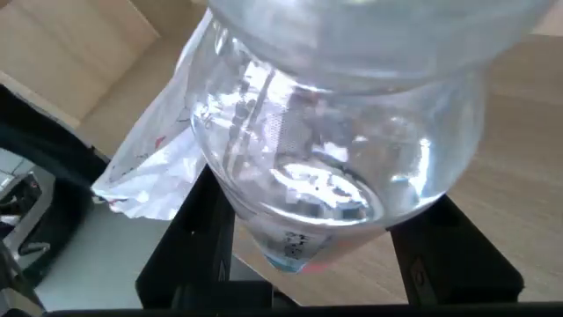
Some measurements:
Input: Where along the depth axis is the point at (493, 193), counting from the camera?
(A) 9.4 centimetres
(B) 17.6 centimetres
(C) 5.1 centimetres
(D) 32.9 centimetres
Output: (D)
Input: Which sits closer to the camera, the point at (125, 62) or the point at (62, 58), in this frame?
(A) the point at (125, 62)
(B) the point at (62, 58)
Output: (B)
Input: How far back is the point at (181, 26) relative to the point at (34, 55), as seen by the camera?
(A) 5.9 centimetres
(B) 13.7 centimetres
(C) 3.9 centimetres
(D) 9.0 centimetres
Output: (B)
